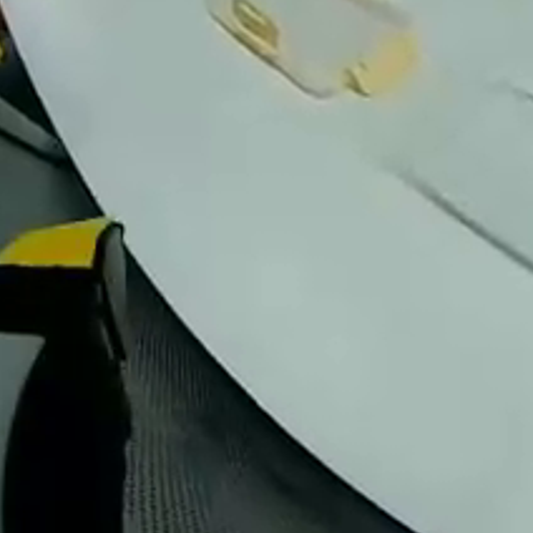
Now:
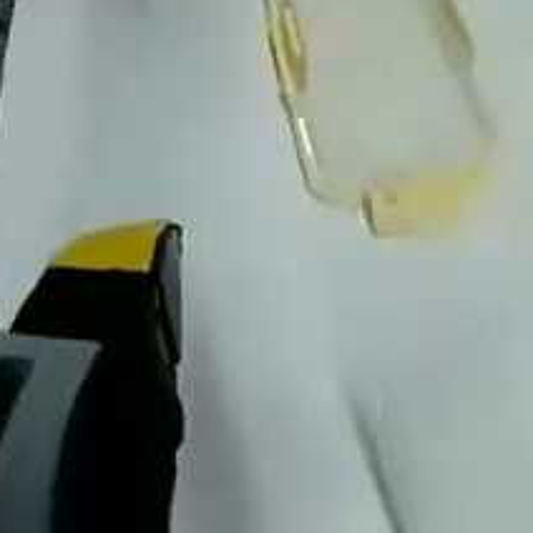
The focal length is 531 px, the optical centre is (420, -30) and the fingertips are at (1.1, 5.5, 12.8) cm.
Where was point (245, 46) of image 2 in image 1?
[218, 47]
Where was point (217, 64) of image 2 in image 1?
[205, 65]
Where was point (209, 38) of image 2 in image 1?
[190, 57]
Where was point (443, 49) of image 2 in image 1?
out of view
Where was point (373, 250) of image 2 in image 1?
[368, 105]
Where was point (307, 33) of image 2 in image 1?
[266, 12]
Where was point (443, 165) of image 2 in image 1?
[386, 44]
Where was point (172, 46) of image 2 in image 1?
[172, 69]
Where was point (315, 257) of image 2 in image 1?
[336, 123]
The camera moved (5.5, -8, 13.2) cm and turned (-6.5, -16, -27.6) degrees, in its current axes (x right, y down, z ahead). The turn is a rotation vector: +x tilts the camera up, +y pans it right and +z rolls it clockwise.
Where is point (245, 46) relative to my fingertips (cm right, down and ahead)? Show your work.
Match in image 1: (218, 47)
Lens distortion: large, but it has little effect on this depth
With the camera's turn undone = (218, 47) rotated by (6.5, 16, 27.6) degrees = (372, -76)
Shift in x = 372 - 245 = 127 px
Pixels from centre = 372 - 420 = -48 px
Depth = (focal length × move right - pixels from centre × move ahead) / shift = (531 × 5.5 - (-48) × 13.2) / 127 = (2920.5 - (-633.6)) / 127 = 3554.1 / 127 = 28.0 cm
Right of the camera ≈ -9.7 cm
Down from the camera ≈ 4.2 cm
From the fingertips = (right, down, depth) - fingertips = (-9.7, 4.2, 28.0) - (1.1, 5.5, 12.8) = (-10.8, -1.3, 15.2) cm
Between the fingers? no
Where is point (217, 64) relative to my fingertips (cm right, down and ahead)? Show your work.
Match in image 1: (205, 65)
Lens distortion: large, but it has little effect on this depth
With the camera's turn undone = (205, 65) rotated by (6.5, 16, 27.6) degrees = (355, -67)
Shift in x = 355 - 217 = 138 px
Pixels from centre = 355 - 420 = -65 px
Depth = (focal length × move right - pixels from centre × move ahead) / shift = (531 × 5.5 - (-65) × 13.2) / 138 = (2920.5 - (-858)) / 138 = 3778.5 / 138 = 27.4 cm
Right of the camera ≈ -11.2 cm
Down from the camera ≈ 5.2 cm
From the fingertips = (right, down, depth) - fingertips = (-11.2, 5.2, 27.4) - (1.1, 5.5, 12.8) = (-12.3, -0.3, 14.6) cm
Between the fingers? no
